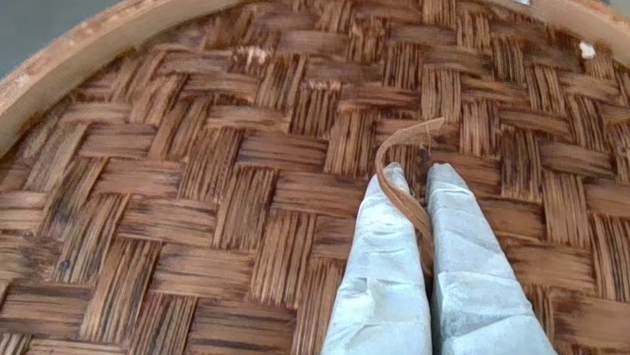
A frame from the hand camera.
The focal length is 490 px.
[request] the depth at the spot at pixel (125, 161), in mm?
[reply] Close to 163mm.
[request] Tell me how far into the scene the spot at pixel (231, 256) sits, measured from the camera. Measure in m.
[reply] Close to 0.143m.
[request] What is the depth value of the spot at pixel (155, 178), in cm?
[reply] Roughly 15.9cm.
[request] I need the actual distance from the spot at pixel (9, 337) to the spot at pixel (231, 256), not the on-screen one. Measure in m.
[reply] The distance is about 0.061m.
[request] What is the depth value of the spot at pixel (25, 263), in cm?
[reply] Roughly 15.0cm from the viewpoint.
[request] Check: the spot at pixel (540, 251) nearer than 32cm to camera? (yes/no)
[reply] Yes
